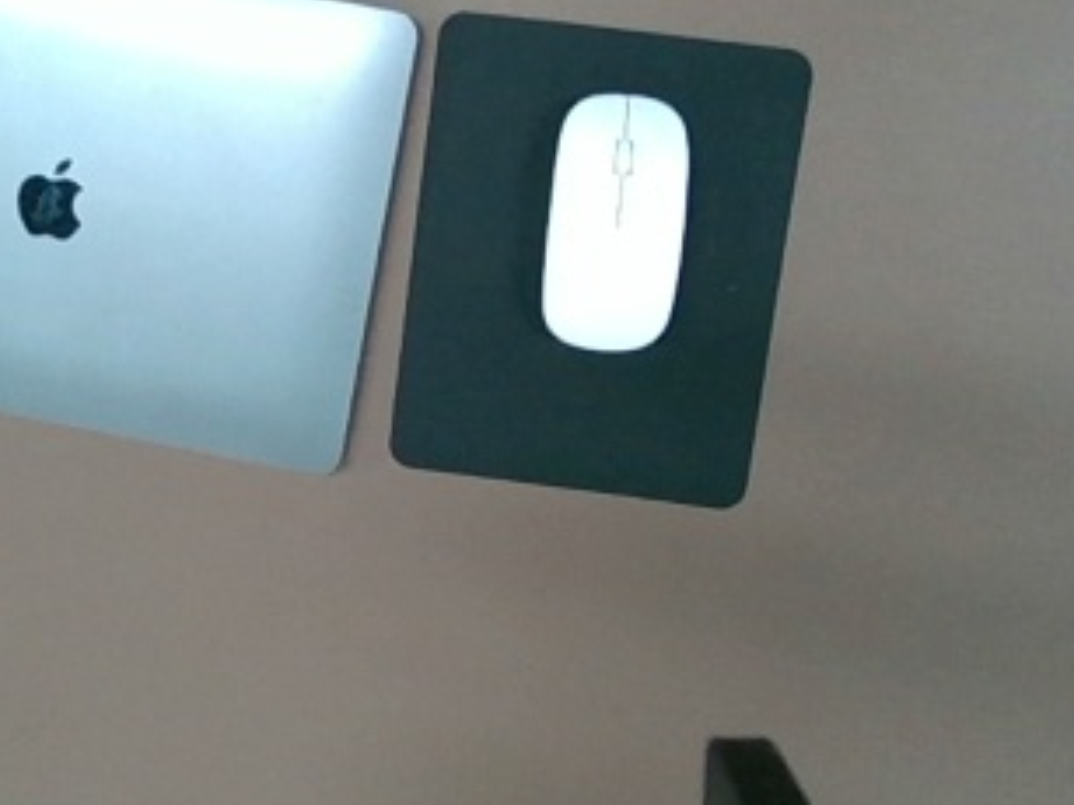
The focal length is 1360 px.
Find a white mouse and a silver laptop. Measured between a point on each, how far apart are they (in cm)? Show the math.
White mouse: pixel (624, 141), depth ≈ 58.4 cm
Silver laptop: pixel (71, 190), depth ≈ 61.4 cm
Difference across the image ≈ 24.6 cm
Depth difference = 61.4 − 58.4 = 3.0 cm
Total distance = √(difference across the image² + depth difference²) = √(24.6² + 3.0²) = 24.8 cm
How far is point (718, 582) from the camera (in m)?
0.63
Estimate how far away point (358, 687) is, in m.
0.65
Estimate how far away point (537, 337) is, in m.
0.62
